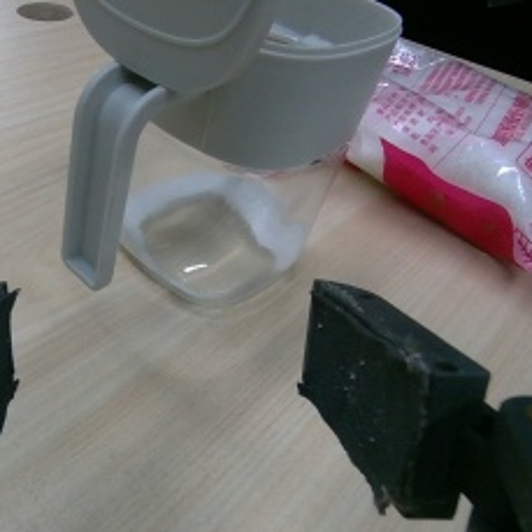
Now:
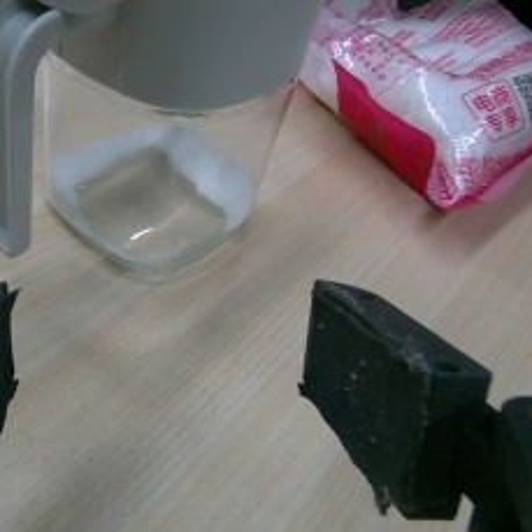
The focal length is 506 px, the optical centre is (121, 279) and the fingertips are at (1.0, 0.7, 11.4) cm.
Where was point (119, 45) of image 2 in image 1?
[206, 115]
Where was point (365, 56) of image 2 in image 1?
[410, 128]
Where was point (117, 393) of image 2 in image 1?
[186, 415]
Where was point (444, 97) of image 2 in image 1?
[501, 163]
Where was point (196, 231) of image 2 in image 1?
[249, 269]
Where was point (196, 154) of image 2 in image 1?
[251, 201]
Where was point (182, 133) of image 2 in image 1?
[240, 182]
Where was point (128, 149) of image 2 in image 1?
[188, 193]
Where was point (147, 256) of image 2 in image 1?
[207, 291]
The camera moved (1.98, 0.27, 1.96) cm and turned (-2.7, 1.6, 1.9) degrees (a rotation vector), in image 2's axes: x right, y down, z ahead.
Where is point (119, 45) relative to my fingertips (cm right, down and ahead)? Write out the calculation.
In image 1: (206, 115)
Lens distortion: small
Without the rotation = (206, 115) rotated by (2.7, -1.6, -1.9) degrees = (187, 86)
Shift in x = 187 - 119 = 68 px
Pixels from centre = 187 - 121 = 66 px
Depth = (focal length * move right - pixels from centre * move ahead) / shift = (506 * 1.98 - 66 * 1.96) / 68 = (1001.88 - 129.36) / 68 = 872.52 / 68 = 12.8 cm
Right of the camera = (x - centre x) * depth / focal length = (119 - 121) * 12.8 / 506 = -0.1 cm
Down from the camera = (y - centre y) * depth / focal length = (45 - 279) * 12.8 / 506 = -5.9 cm
Offset = (right, down, depth) - fingertips = (-0.1, -5.9, 12.8) - (1.0, 0.7, 11.4) = (-1.1, -6.6, 1.4) cm
Between the fingers? no
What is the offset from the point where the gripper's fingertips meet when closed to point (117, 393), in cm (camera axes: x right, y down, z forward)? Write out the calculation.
In image 1: (186, 415)
Lens distortion: small
Without the rotation = (186, 415) rotated by (2.7, -1.6, -1.9) degrees = (175, 387)
Shift in x = 175 - 117 = 58 px
Pixels from centre = 175 - 121 = 54 px
Depth = (focal length * move right - pixels from centre * move ahead) / shift = (506 * 1.98 - 54 * 1.96) / 58 = (1001.88 - 105.84) / 58 = 896.04 / 58 = 15.4 cm
Right of the camera = (x - centre x) * depth / focal length = (117 - 121) * 15.4 / 506 = -0.1 cm
Down from the camera = (y - centre y) * depth / focal length = (393 - 279) * 15.4 / 506 = 3.5 cm
Offset = (right, down, depth) - fingertips = (-0.1, 3.5, 15.4) - (1.0, 0.7, 11.4) = (-1.1, 2.8, 4.0) cm
Between the fingers? no
